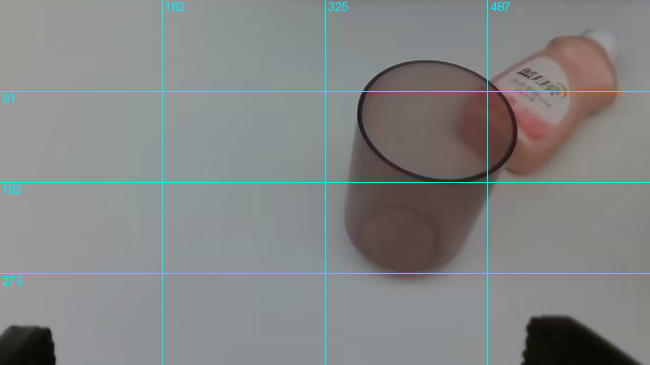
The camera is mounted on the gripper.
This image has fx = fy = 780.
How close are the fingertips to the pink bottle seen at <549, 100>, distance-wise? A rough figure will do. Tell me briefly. About 338 millimetres.
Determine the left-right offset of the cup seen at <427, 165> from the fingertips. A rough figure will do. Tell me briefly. I'd say 76 millimetres right.
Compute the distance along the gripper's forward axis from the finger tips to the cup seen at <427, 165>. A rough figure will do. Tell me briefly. 249 millimetres more.
